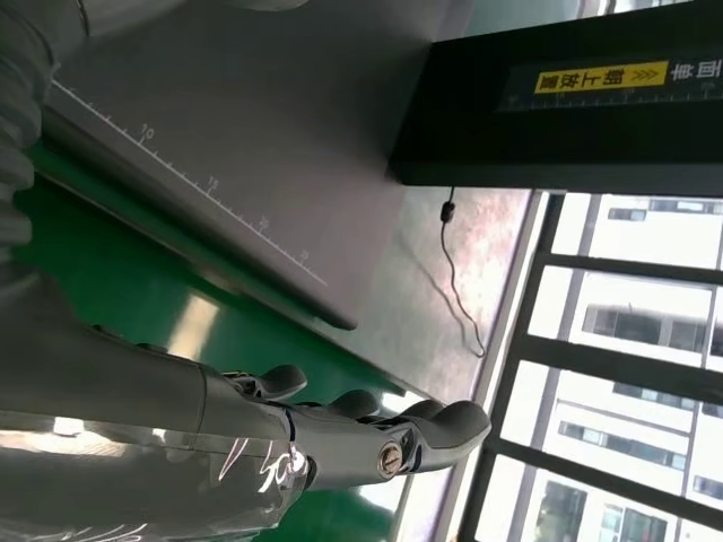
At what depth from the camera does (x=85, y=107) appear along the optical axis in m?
0.219

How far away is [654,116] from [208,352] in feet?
1.143

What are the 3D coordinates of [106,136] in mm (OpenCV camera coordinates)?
(-121, -64, 229)

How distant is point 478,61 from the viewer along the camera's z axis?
41.0 centimetres

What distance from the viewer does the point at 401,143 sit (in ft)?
1.376

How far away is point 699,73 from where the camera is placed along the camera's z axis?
0.312 meters

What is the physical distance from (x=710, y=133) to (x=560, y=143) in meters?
0.086

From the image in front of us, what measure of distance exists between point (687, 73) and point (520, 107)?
10.7cm

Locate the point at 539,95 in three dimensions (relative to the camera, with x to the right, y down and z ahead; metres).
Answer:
(0.134, -0.132, 0.367)

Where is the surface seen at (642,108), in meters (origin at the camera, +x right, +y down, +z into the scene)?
(0.186, -0.108, 0.323)

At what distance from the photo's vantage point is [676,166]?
11.83 inches

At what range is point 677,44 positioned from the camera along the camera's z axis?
0.327 metres

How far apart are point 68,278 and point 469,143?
0.959 ft

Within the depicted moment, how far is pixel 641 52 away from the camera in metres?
0.338

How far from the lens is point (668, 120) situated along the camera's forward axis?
311 mm

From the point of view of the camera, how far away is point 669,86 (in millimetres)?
319
